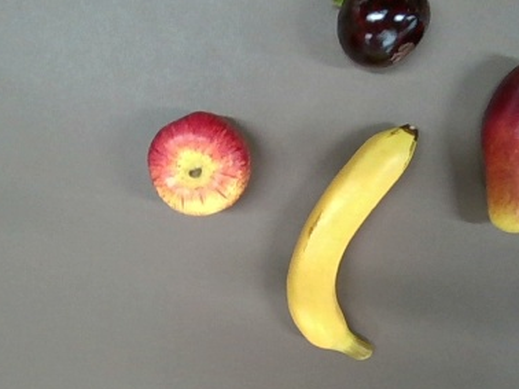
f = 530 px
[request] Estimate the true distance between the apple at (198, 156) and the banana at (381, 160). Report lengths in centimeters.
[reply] The apple at (198, 156) and the banana at (381, 160) sit about 12.9 cm from each other.
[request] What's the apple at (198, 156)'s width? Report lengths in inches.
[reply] The apple at (198, 156) has a width of 2.7 in.
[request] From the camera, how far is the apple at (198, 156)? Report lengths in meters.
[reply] The camera sees the apple at (198, 156) at a depth of 0.357 m.
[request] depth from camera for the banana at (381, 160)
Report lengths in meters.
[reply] The estimated depth of the banana at (381, 160) from the camera is 0.379 m.
